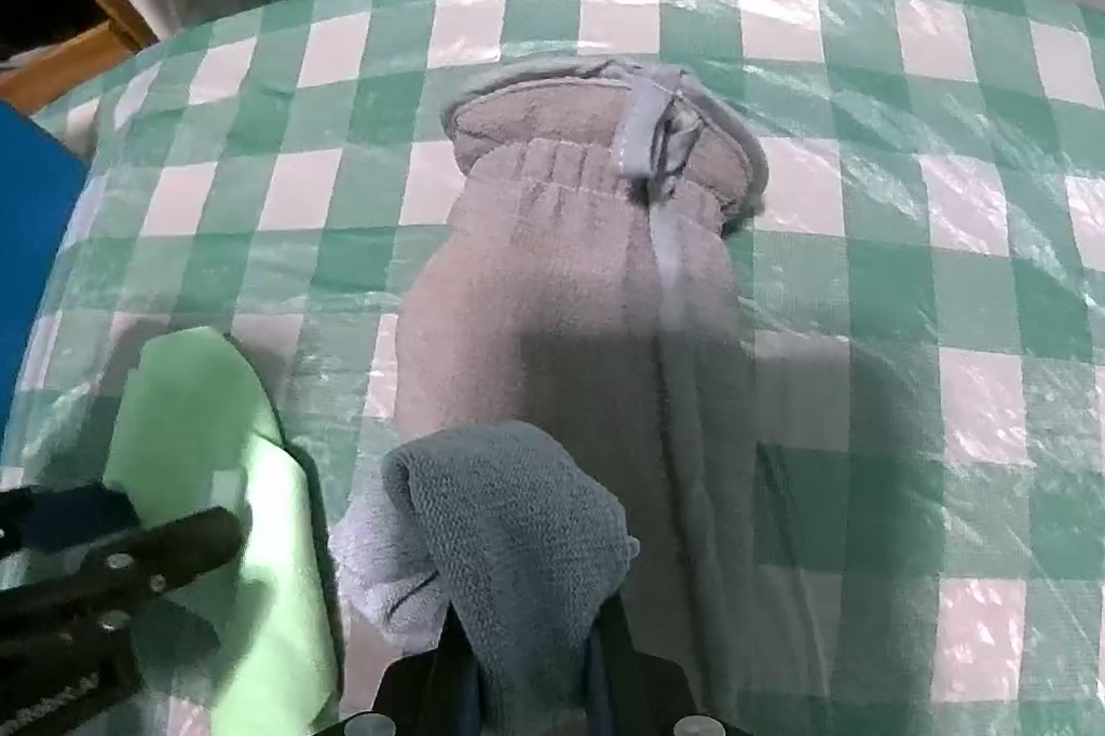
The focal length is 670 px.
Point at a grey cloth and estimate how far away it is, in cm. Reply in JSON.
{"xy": [572, 303], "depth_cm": 15.5}
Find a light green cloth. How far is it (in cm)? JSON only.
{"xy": [194, 430], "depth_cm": 20.7}
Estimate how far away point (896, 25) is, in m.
0.18
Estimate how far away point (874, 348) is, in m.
0.18
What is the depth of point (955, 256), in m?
0.18
